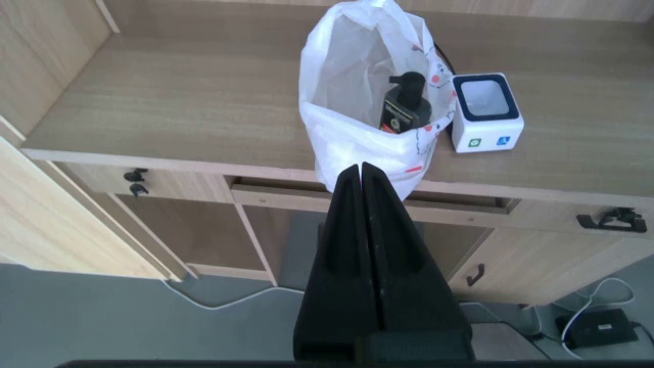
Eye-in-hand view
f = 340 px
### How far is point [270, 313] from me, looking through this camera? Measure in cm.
That's 110.7 cm.

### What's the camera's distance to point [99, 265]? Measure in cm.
98.6 cm or so.

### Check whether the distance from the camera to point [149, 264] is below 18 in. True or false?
false

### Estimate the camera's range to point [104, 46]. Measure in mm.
Depth: 687 mm.

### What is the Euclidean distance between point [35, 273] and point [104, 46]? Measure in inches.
Somewhere around 38.5 in.

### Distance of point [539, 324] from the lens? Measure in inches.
42.3 in, roughly.

